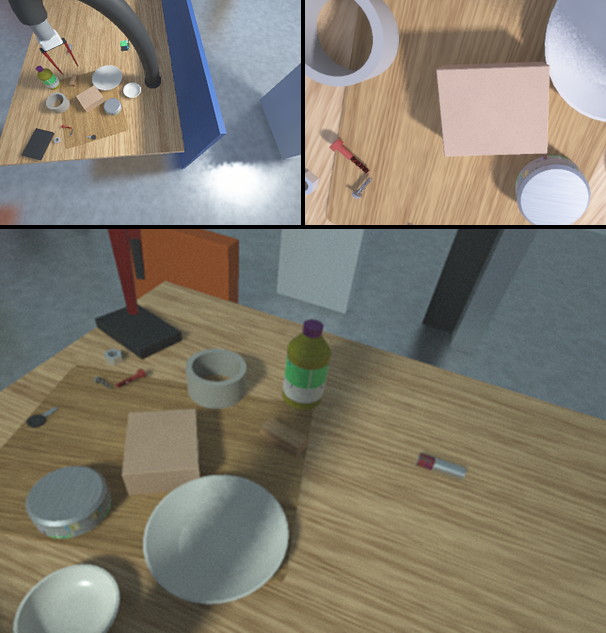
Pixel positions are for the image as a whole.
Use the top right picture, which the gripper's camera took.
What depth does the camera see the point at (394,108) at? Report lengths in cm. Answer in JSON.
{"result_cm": 35.8}
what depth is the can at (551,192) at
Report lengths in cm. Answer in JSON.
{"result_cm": 32.3}
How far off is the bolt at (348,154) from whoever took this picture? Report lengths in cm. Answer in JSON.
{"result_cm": 36.8}
